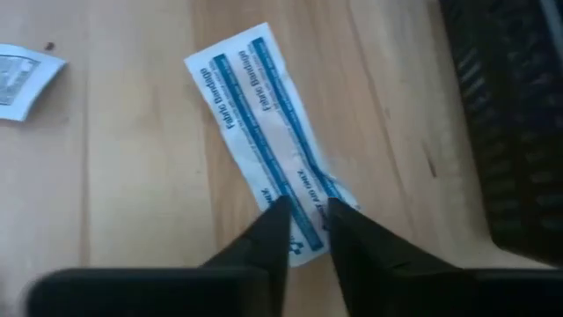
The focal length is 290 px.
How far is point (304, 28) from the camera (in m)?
0.120
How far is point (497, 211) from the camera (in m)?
0.103
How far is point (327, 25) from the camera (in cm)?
12.1
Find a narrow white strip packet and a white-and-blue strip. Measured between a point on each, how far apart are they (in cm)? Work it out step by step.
Narrow white strip packet: pixel (237, 69), depth ≈ 11.1 cm
White-and-blue strip: pixel (282, 185), depth ≈ 10.4 cm
Difference across the image ≈ 4.8 cm
Depth difference = 11.1 - 10.4 = 0.7 cm
Distance = sqrt(difference across the image^2 + depth difference^2) = sqrt(4.8^2 + 0.7^2) = 4.9 cm
